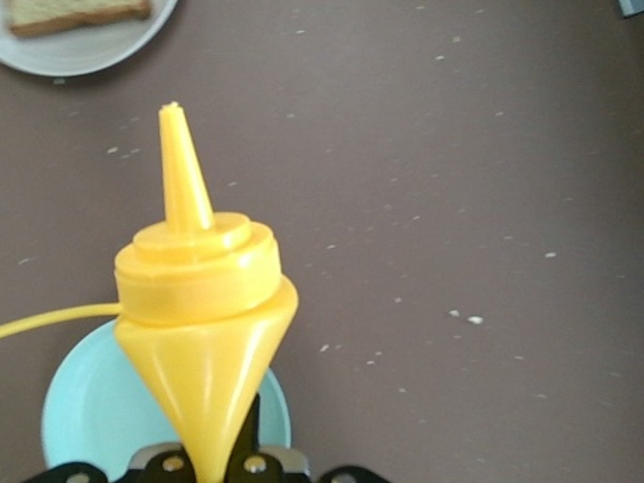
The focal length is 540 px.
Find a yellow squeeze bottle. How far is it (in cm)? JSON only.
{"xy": [209, 301], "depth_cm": 11.4}
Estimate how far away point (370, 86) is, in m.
0.43
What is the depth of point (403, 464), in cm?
43.9
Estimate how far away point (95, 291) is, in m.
0.45
